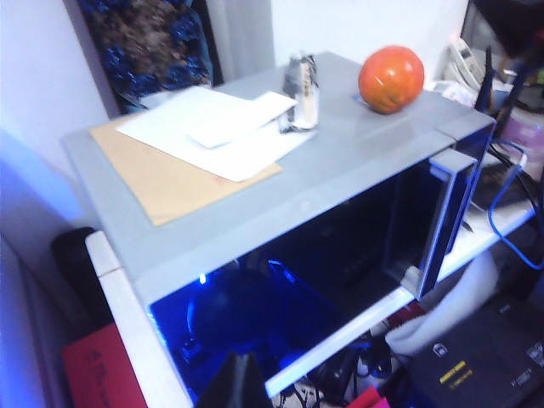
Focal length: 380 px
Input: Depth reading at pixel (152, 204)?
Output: 37.4 centimeters or so.
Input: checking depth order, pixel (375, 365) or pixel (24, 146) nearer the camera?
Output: Looks like pixel (24, 146).
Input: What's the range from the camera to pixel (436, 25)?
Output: The camera is 97.0 centimeters from pixel (436, 25).
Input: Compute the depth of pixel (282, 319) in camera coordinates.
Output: Close to 55.3 centimeters.
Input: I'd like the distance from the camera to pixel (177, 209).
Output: The camera is 36.6 centimeters from pixel (177, 209).
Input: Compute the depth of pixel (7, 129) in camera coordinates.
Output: 71.8 centimeters or so.
